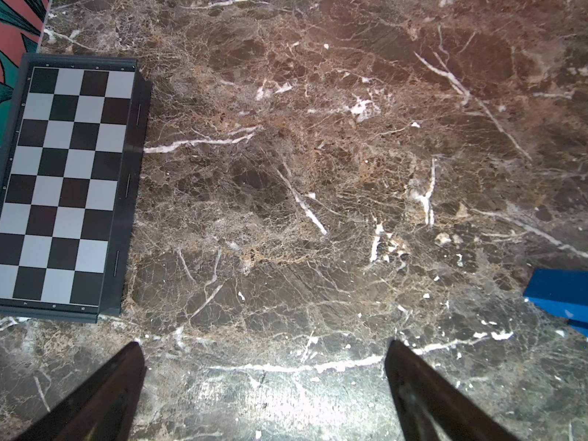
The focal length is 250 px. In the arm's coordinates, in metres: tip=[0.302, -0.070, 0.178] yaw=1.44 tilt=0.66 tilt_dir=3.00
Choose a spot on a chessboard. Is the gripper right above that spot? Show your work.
Chessboard: at (64, 183)
Going straight down, the gripper lands at: (262, 298)
Offset right in the image ≈ -0.192 m
Offset up in the image ≈ 0.106 m
Image right, in the arm's axes = (cos(yaw), sin(yaw)) = (cos(1.44), sin(1.44)) = (0.130, 0.991)
Image up, in the arm's axes = (-sin(yaw), cos(yaw)) = (-0.991, 0.130)
Move = offset right × image right + offset up × image up = -0.192 × (0.130, 0.991) + 0.106 × (-0.991, 0.130) = (-0.130, -0.176) m
Target = tip + move = (0.302, -0.070) + (-0.130, -0.176) = (0.172, -0.246) m
Distance to move = √((-0.130)² + (-0.176)²) = 0.219 m
Lined up (within 0.02 m)? 0.219 ≥ 0.02, so no
